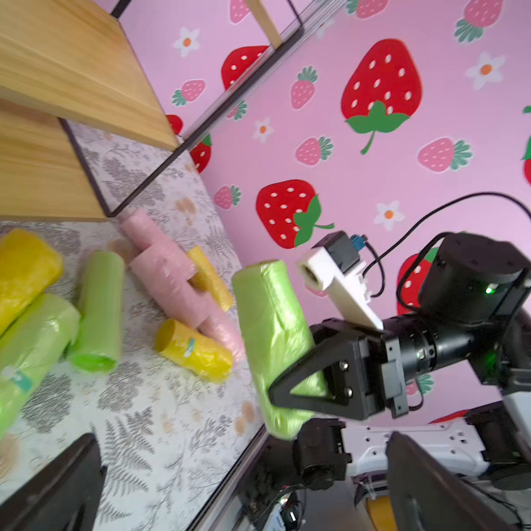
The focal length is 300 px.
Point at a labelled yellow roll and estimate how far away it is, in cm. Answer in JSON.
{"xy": [184, 345], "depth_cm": 43.7}
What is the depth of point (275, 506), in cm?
48.4
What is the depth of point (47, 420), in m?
0.30
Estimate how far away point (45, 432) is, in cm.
29.5
